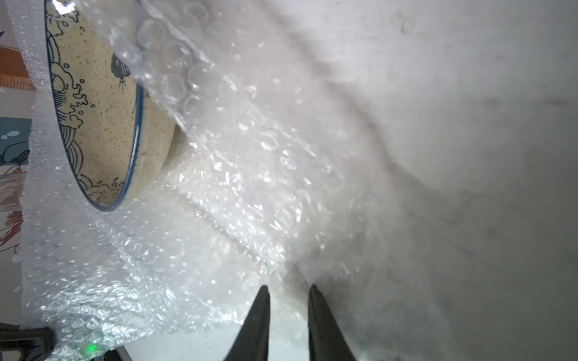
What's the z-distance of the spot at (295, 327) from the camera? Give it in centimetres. 10.7
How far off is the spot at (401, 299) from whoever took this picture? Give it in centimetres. 7.7
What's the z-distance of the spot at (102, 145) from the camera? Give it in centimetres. 18.1
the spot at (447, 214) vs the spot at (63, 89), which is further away spot at (63, 89)
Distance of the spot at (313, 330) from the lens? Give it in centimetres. 7.5
